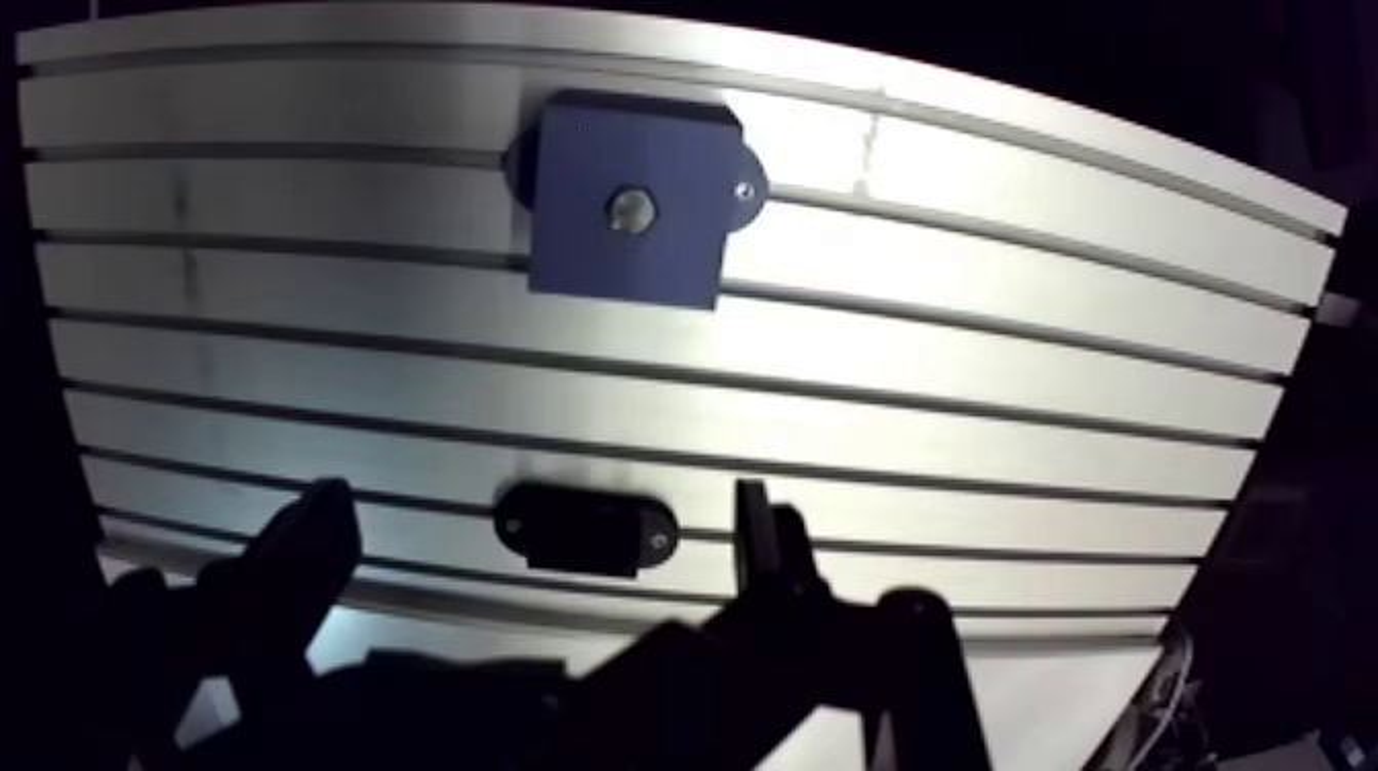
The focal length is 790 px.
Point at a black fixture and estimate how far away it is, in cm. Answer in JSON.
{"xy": [587, 528], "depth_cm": 42.9}
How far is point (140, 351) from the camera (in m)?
0.383
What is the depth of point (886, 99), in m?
0.338
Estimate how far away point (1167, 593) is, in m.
0.492
